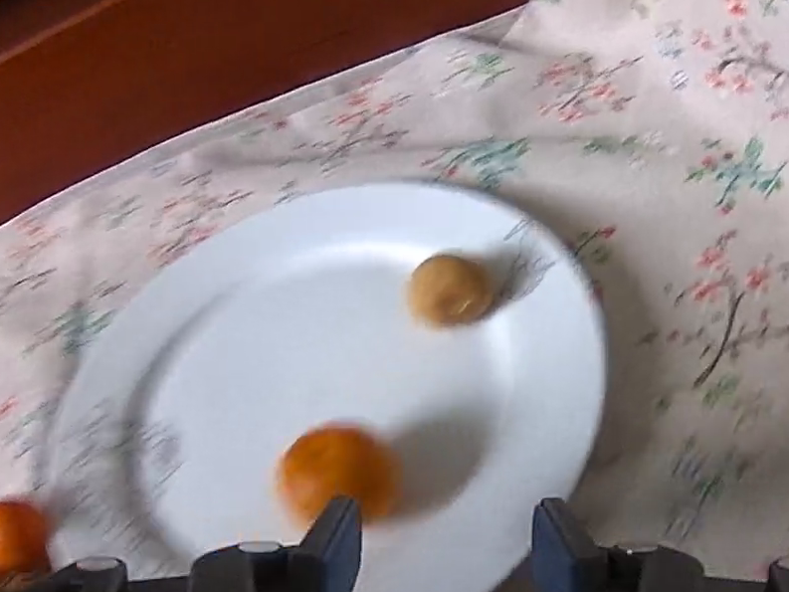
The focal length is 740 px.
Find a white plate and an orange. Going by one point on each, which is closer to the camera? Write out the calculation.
White plate: pixel (282, 329), depth ≈ 28.5 cm
Orange: pixel (326, 464), depth ≈ 20.4 cm
Compare the depths: 20.4 < 28.5
Answer: orange
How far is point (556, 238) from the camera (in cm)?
28.8
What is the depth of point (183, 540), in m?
0.232
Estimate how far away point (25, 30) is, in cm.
31.8
